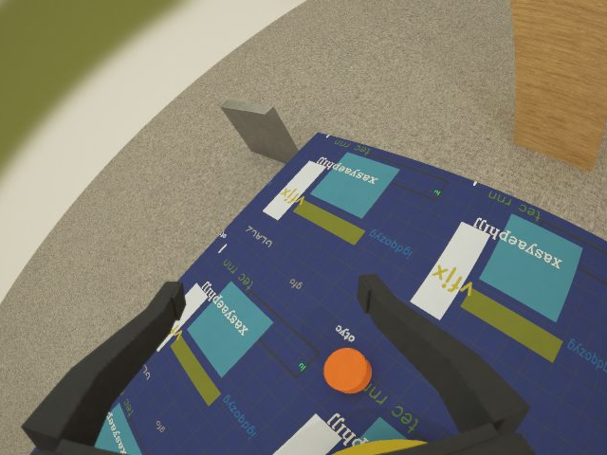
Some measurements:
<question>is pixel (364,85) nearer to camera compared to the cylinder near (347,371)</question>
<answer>No</answer>
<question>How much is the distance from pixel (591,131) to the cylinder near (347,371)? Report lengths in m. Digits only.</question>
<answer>1.49</answer>
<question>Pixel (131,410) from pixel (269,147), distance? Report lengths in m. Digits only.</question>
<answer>1.71</answer>
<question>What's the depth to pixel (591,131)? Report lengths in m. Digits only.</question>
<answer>0.92</answer>
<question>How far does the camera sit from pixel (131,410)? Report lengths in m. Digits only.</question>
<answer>0.38</answer>
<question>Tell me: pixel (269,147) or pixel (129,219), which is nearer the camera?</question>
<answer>pixel (269,147)</answer>
